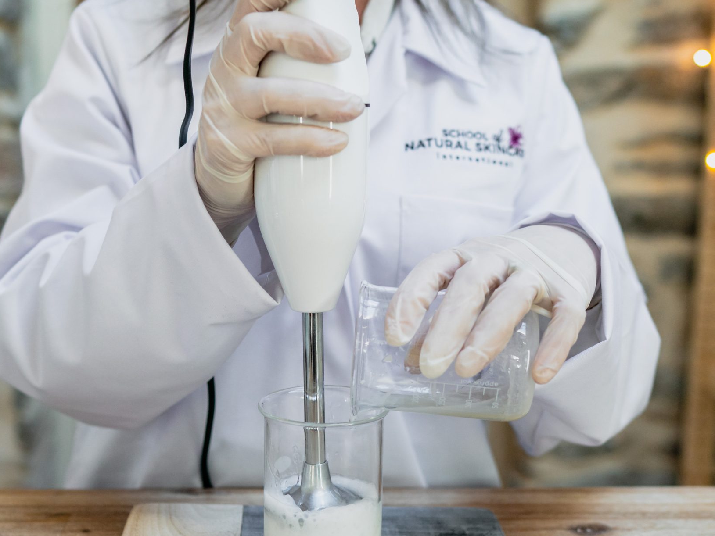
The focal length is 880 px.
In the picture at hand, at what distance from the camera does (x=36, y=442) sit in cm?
192

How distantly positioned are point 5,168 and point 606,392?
140 cm

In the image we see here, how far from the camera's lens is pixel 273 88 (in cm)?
57

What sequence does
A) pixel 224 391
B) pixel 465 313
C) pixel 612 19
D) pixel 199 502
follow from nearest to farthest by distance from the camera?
pixel 465 313
pixel 199 502
pixel 224 391
pixel 612 19

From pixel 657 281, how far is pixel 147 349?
1353mm

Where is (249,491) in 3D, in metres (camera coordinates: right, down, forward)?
(-0.10, 0.21, 0.79)

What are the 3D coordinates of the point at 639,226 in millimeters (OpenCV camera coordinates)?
(570, -84, 1811)

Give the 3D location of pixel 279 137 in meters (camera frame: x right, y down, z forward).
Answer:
(-0.05, -0.08, 0.57)

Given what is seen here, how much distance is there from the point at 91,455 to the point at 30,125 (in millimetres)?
367

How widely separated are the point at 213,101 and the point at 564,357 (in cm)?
31

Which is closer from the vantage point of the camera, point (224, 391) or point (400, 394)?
point (400, 394)

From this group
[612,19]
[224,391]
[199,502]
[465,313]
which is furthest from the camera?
[612,19]

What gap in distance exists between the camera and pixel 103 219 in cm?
86

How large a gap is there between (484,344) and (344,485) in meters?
0.15

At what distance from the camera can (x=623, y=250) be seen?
99 centimetres

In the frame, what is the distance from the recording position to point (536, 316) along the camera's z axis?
0.65 m

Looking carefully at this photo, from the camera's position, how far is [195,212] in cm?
66

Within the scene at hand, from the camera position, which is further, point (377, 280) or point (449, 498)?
point (377, 280)

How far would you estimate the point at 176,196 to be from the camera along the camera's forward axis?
664 millimetres

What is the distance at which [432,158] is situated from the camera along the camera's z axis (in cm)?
96

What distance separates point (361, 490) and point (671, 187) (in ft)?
4.50

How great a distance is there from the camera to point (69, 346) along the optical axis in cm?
76

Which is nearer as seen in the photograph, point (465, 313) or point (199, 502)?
point (465, 313)
